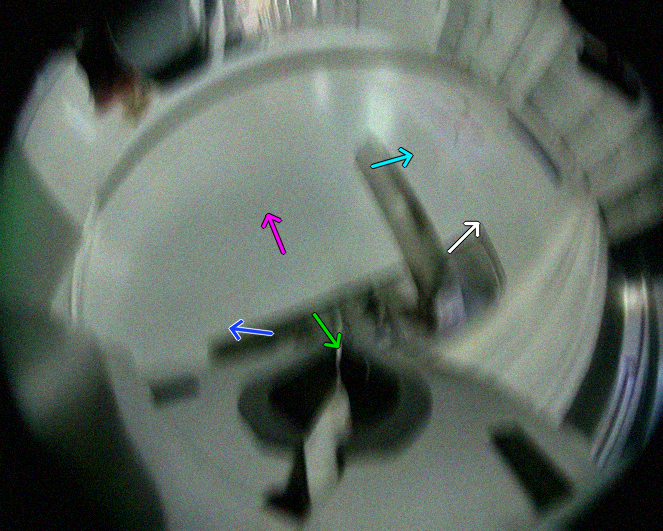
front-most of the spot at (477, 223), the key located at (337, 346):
The key located at (337, 346).
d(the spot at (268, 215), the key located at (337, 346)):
14.8 cm.
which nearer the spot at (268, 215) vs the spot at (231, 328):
The spot at (231, 328).
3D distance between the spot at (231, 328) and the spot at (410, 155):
29.6 cm.
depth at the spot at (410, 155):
17.7 cm.
